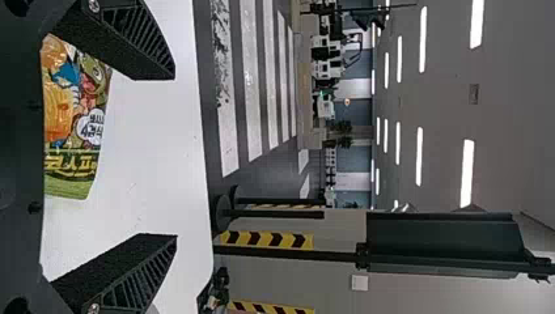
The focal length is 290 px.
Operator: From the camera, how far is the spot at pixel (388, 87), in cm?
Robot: 984.7 centimetres
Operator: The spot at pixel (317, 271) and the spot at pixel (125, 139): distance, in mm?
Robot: 2209 millimetres
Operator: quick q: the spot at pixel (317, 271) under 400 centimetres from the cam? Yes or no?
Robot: yes
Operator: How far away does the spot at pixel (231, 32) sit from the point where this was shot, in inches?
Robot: 107.2 inches
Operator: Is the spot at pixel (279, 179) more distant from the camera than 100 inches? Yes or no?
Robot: yes
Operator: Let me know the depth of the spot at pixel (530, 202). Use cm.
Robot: 251.3 centimetres
